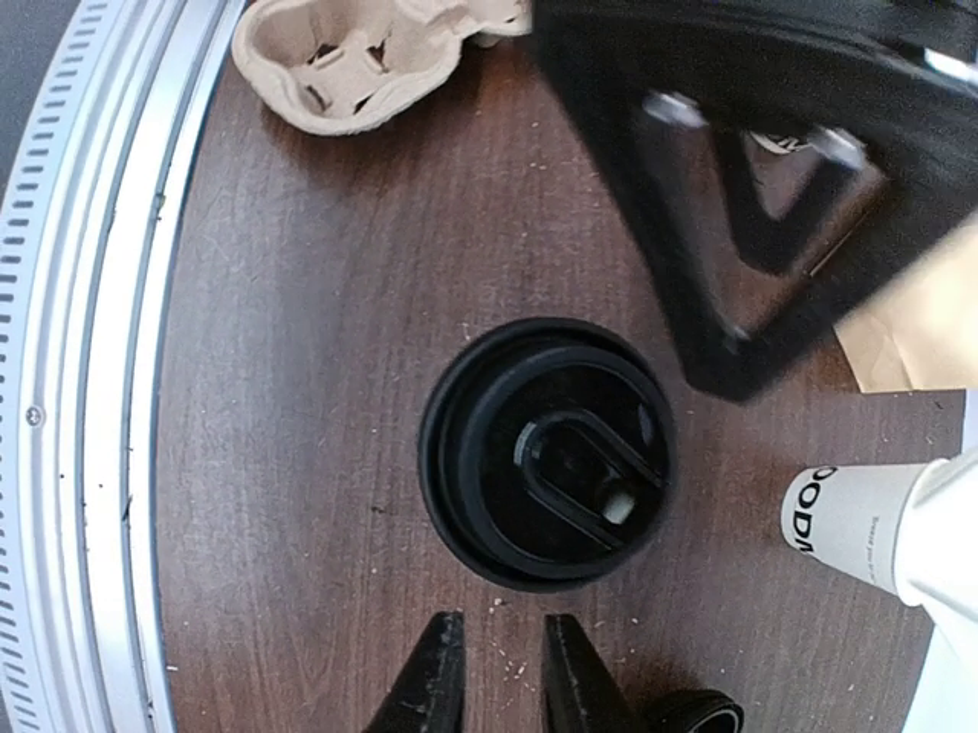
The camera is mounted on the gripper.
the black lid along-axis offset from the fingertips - 2.5 inches
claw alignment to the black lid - 0.5 inches right / 0.1 inches up
